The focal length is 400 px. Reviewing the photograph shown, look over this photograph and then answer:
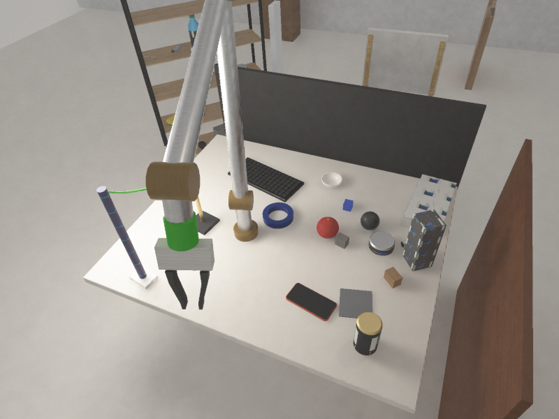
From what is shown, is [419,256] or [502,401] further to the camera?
[419,256]

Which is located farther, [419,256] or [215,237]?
[215,237]

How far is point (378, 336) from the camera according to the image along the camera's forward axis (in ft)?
3.408

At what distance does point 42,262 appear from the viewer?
7.321 ft

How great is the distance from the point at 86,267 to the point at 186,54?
1.375 m

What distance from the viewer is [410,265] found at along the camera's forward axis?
1.296 metres

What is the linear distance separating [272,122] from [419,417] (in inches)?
54.00

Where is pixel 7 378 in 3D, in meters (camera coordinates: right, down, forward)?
(-1.196, 0.741, 1.765)

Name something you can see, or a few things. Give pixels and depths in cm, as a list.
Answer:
- box (423, 239): 118.6 cm
- phone (311, 302): 122.0 cm
- can (381, 243): 133.7 cm

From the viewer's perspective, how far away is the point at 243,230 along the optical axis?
140.1 cm

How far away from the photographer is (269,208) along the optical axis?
149.9 cm

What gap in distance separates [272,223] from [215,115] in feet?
5.212

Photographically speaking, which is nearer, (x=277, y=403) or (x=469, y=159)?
(x=277, y=403)

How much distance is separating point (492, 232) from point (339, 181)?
59.0 centimetres

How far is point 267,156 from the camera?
1.771 metres

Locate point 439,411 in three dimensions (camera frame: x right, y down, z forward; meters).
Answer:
(0.622, 0.785, 1.558)

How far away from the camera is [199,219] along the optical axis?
1488 mm

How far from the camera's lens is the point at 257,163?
1.711 metres
